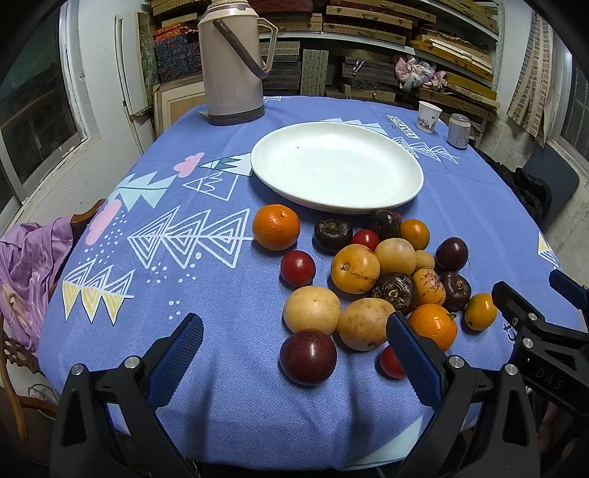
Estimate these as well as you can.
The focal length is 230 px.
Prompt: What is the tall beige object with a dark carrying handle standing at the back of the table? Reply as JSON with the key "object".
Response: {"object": "thermos jug"}

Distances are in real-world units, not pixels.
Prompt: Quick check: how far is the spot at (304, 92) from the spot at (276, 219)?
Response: The Euclidean distance from the spot at (304, 92) to the spot at (276, 219) measures 1448 mm.

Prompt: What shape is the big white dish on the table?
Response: It is a wide, shallow oval as seen from here.

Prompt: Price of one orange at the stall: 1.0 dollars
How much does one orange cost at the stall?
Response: 1.0 dollars

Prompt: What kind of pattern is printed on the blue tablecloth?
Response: White triangles and line drawings, with small dots

